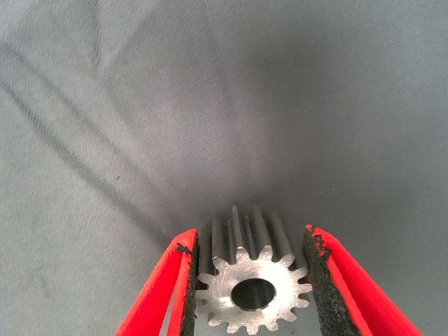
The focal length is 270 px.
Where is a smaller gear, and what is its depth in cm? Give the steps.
Location: (248, 281)
Endpoints: (198, 267), (306, 273)
Size in pixels = sqrt((306 - 198)^2 + (273 - 267)^2) = 108 px
Physical size ≈ 3.4 cm
Distance = focal length * physical size / size in pixels = 270 * 3.4 / 108 = 8.5 cm
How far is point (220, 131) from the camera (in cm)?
10.3
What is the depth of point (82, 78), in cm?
9.1
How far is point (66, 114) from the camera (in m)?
0.094
